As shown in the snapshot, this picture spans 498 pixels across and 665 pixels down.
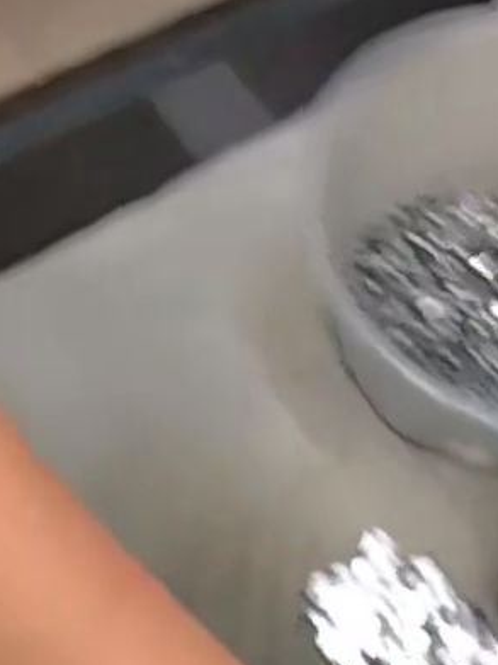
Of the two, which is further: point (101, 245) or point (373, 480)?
point (101, 245)

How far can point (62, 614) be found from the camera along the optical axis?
7.42 inches

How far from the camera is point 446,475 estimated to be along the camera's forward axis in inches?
13.52

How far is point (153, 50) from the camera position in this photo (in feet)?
1.274

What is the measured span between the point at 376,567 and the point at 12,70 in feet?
0.685

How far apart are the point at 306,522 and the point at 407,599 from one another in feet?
0.122

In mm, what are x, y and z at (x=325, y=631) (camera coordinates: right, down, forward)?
(22, 89, 310)

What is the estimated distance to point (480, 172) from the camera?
0.381 metres

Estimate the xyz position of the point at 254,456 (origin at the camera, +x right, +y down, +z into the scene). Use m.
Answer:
(0.001, 0.039, 0.328)

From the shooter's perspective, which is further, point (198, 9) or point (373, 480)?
point (198, 9)

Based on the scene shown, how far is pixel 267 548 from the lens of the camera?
315mm

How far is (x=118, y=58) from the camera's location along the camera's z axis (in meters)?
0.378

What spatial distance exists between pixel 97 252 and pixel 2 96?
63 millimetres

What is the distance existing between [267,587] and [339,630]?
0.024 meters

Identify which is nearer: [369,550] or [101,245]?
[369,550]

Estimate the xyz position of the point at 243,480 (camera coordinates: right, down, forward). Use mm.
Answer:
(-2, 46, 322)

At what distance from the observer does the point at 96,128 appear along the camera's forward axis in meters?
0.455

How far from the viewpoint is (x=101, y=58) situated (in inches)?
14.67

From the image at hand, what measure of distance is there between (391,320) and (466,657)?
11.1 cm

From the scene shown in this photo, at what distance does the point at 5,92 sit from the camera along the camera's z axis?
36.3 cm

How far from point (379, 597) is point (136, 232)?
0.154 meters
